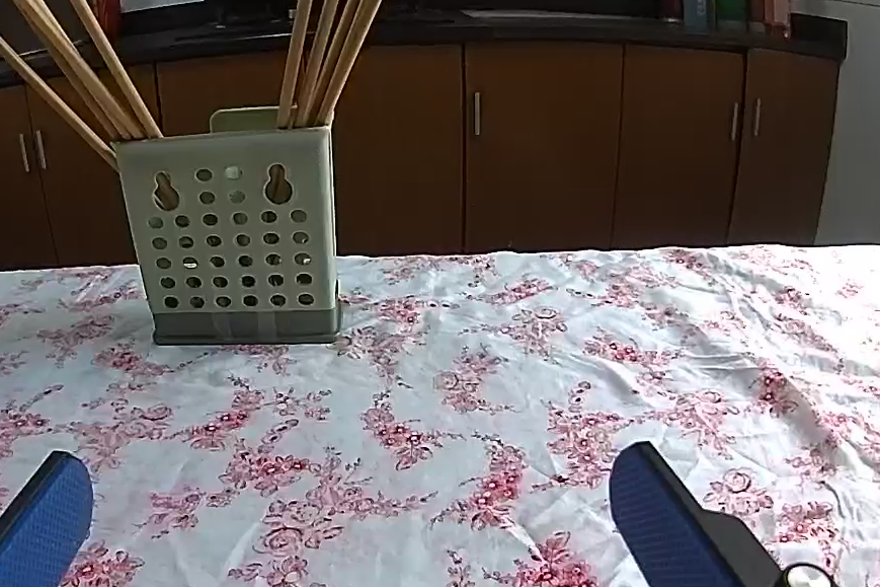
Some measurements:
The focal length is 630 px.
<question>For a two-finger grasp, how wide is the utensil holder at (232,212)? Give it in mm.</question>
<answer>Looks like 129 millimetres.</answer>
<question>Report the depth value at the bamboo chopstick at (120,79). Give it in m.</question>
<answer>Its depth is about 0.318 metres.</answer>
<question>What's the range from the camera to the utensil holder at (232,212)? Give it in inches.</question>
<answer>14.6 inches, roughly.</answer>
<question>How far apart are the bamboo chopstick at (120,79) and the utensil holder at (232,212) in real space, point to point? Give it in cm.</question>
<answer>I get 10.5 centimetres.</answer>
